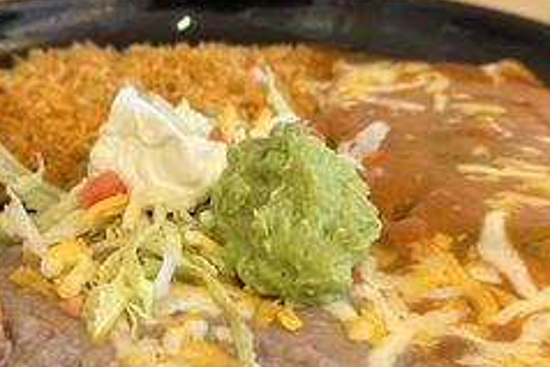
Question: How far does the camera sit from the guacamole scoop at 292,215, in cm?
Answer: 43.6 centimeters

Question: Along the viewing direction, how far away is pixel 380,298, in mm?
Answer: 440 millimeters

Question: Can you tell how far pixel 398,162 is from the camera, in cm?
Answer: 49.8 centimeters

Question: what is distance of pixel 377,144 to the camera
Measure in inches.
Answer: 20.1 inches

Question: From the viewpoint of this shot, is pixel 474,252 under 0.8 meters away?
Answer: yes

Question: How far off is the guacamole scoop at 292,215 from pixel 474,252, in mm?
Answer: 56 millimeters

